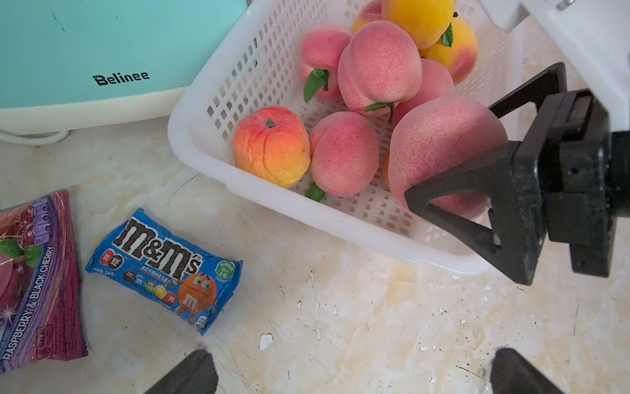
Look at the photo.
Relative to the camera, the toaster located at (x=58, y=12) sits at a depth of 24cm.
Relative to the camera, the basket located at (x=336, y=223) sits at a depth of 20cm.
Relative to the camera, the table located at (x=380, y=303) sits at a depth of 28cm.
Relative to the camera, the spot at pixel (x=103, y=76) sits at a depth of 29cm.
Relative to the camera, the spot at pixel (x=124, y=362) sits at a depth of 26cm.
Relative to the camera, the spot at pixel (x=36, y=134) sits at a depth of 32cm.
